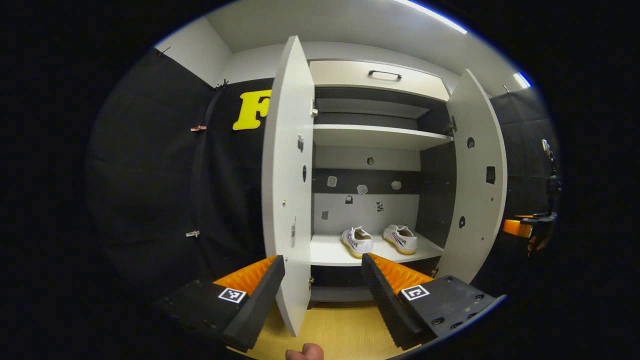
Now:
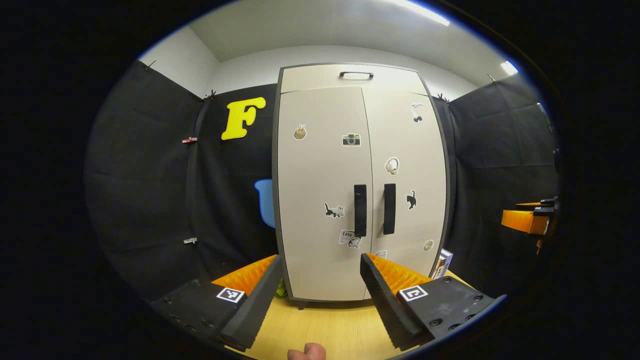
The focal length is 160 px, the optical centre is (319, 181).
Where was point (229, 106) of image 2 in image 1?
[242, 96]
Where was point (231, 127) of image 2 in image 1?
[243, 117]
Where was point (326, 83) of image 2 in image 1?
[353, 80]
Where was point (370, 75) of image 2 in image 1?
[398, 76]
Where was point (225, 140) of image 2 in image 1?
[236, 131]
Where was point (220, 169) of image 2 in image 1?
[228, 160]
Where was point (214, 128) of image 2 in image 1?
[225, 117]
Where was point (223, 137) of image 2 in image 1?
[234, 127]
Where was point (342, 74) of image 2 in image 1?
[371, 72]
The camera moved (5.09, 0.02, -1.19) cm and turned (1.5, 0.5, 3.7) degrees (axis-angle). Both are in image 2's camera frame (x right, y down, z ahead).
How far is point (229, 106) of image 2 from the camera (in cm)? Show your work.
In image 1: (242, 96)
Lens distortion: too large to triangulate
Estimated depth ≈ 86.9 cm
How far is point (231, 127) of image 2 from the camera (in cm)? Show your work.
In image 1: (243, 117)
Lens distortion: too large to triangulate
Estimated depth ≈ 86.3 cm
